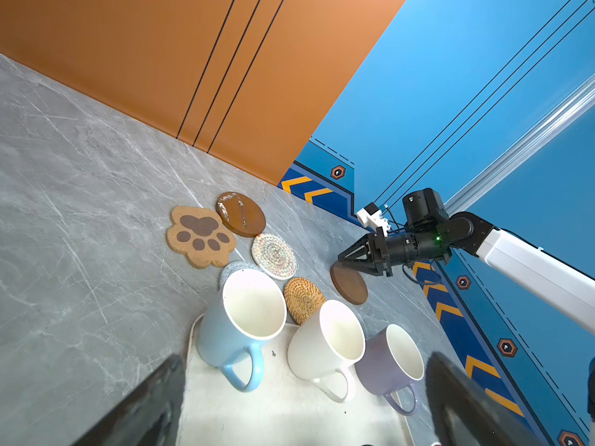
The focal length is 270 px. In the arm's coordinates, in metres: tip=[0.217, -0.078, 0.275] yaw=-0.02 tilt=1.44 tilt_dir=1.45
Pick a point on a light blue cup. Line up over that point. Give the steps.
Light blue cup: pixel (246, 314)
Spot straight below the gripper: below the picture
Offset right in the picture ~ 0.067 m
Offset up in the picture ~ 0.174 m
Picture right, in the arm's axes = (cos(yaw), sin(yaw)) = (cos(-0.02), sin(-0.02)) = (1.000, -0.020)
Picture up, in the arm's axes = (-sin(yaw), cos(yaw)) = (0.020, 1.000)
Move = offset right * picture right + offset up * picture up = 0.067 * (1.000, -0.020) + 0.174 * (0.020, 1.000) = (0.070, 0.173) m
Goal = tip + move = (0.217, -0.078) + (0.070, 0.173) = (0.287, 0.095) m
Length of the move = sqrt(0.070**2 + 0.173**2) = 0.187 m
Lined up to begin with (within 0.02 m)? 0.187 >= 0.02, so no
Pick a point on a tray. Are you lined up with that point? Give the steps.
Tray: pixel (283, 420)
Spot straight below the gripper: below the picture
Offset right in the picture ~ 0.161 m
Offset up in the picture ~ 0.089 m
Picture right, in the arm's axes = (cos(yaw), sin(yaw)) = (cos(-0.02), sin(-0.02)) = (1.000, -0.020)
Picture up, in the arm's axes = (-sin(yaw), cos(yaw)) = (0.020, 1.000)
Move = offset right * picture right + offset up * picture up = 0.161 * (1.000, -0.020) + 0.089 * (0.020, 1.000) = (0.163, 0.086) m
Goal = tip + move = (0.217, -0.078) + (0.163, 0.086) = (0.380, 0.008) m
Length of the move = sqrt(0.163**2 + 0.086**2) = 0.184 m
Lined up (within 0.02 m)? 0.184 >= 0.02, so no
